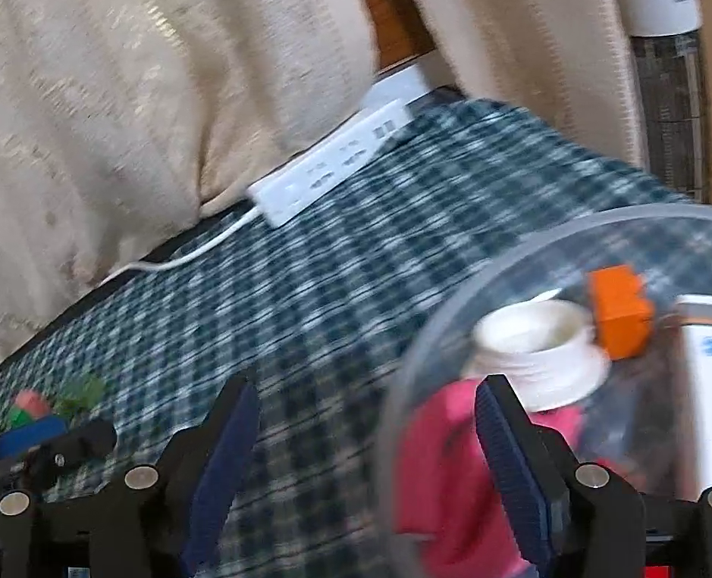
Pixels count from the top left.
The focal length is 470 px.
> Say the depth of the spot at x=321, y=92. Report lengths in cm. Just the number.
40.3
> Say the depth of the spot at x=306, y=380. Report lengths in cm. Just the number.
28.4
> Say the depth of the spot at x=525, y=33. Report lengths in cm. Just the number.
44.8
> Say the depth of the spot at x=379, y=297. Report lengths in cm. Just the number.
31.1
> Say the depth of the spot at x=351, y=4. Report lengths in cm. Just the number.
38.2
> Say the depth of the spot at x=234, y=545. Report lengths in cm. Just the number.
21.7
